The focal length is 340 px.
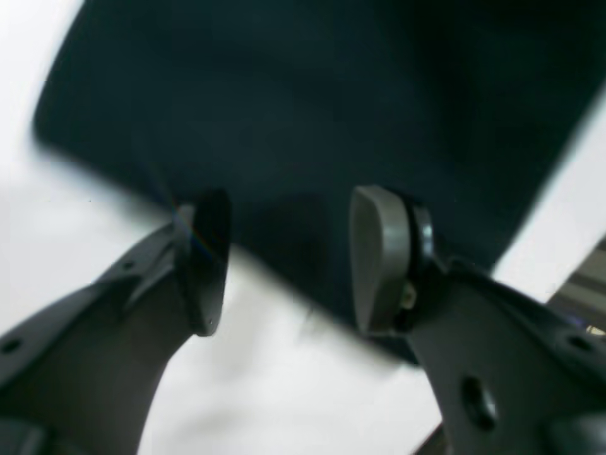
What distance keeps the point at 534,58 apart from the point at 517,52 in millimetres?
11

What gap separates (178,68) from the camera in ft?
0.546

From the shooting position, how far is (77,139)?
169 millimetres

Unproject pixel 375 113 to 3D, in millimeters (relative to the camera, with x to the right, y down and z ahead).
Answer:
(38, -61, 184)

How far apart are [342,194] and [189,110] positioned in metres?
0.090

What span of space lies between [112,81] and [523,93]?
0.219 metres

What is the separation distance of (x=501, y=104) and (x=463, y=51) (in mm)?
37

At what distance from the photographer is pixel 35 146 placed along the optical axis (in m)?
0.168

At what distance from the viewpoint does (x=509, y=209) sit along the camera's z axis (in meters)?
0.206

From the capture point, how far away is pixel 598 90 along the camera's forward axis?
0.199 metres

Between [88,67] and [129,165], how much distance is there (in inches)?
1.90

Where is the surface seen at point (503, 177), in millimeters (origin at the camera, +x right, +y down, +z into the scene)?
(117, -29, 202)

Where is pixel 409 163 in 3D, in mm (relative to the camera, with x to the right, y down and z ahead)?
(59, -35, 193)

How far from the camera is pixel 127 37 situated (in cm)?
16.1

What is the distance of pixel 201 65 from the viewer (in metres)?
0.167

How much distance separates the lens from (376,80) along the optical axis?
0.180 metres

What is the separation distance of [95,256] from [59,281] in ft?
0.081

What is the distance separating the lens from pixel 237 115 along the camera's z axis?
17.5 cm
